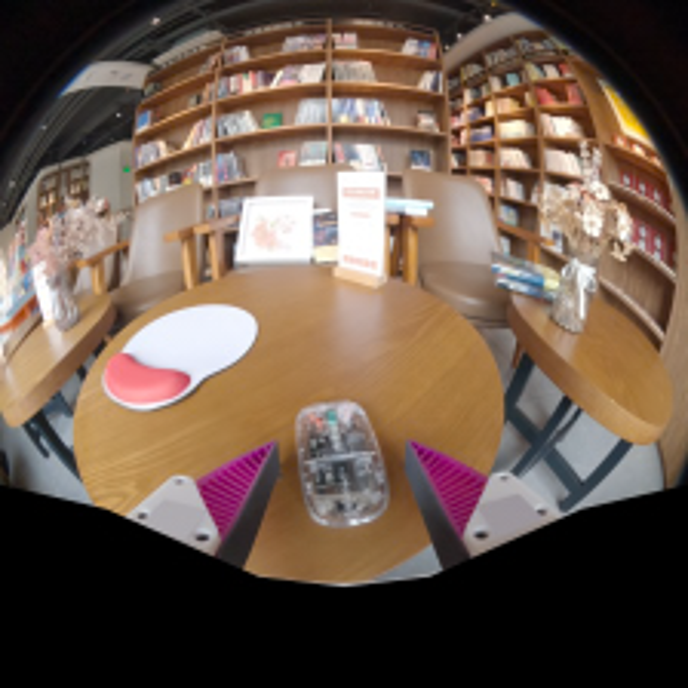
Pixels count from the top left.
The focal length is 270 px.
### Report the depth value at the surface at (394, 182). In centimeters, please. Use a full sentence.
Measured from the camera, the surface at (394, 182) is 191.3 centimeters away.

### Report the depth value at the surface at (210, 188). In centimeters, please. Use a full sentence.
Measured from the camera, the surface at (210, 188) is 173.4 centimeters away.

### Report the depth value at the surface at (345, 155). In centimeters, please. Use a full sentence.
Measured from the camera, the surface at (345, 155) is 158.7 centimeters away.

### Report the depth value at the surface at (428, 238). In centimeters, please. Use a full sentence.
Measured from the camera, the surface at (428, 238) is 103.9 centimeters away.

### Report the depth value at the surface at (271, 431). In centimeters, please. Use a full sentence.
Measured from the camera, the surface at (271, 431) is 22.5 centimeters away.

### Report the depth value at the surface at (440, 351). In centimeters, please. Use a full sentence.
Measured from the camera, the surface at (440, 351) is 32.9 centimeters away.

